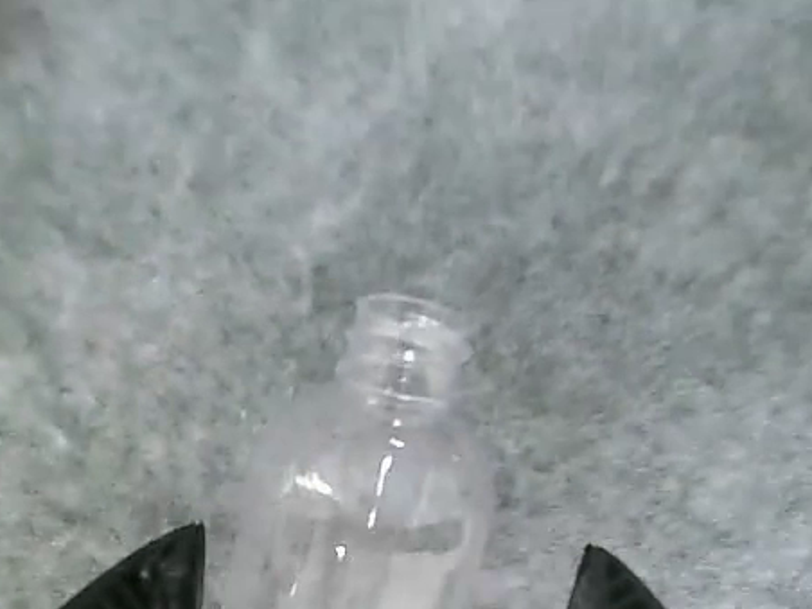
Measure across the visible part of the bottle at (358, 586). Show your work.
Physical size ≈ 5.2 cm
Opposite edges: (232, 562), (465, 608)
Apparent size = √((465 - 232)² + (608 - 562)²) = 237 px
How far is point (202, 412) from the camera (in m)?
0.158
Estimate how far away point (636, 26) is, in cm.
13.2
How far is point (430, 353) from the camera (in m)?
0.153
